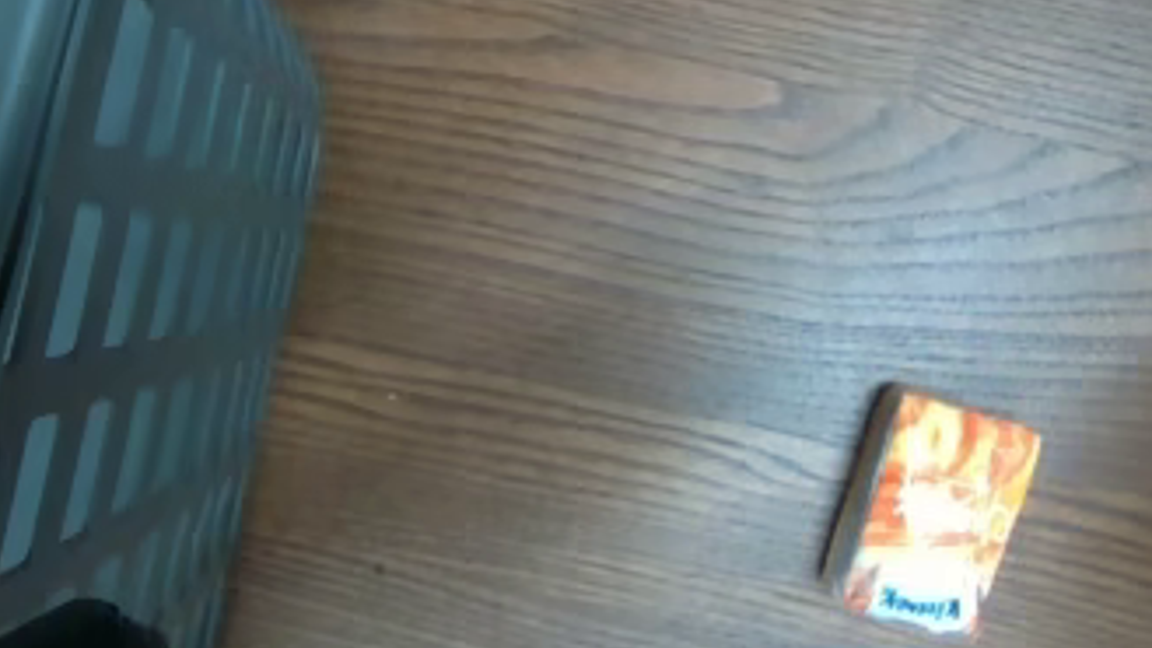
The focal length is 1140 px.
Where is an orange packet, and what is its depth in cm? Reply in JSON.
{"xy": [943, 471], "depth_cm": 37.7}
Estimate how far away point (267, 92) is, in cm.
29.5
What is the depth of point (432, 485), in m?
0.400
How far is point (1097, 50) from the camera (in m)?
0.413
